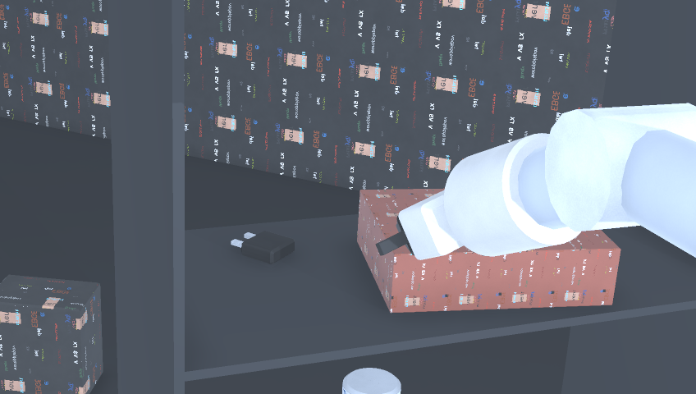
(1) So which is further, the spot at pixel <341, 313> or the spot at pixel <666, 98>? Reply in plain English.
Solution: It would be the spot at pixel <666, 98>.
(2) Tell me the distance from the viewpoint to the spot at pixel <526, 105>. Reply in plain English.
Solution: Looks like 356.6 cm.
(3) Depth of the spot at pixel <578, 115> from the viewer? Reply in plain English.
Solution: That's 56.4 cm.
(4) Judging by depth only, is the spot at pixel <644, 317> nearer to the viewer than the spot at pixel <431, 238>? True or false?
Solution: false
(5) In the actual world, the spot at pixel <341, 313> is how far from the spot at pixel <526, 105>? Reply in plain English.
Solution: Somewhere around 270.5 cm.
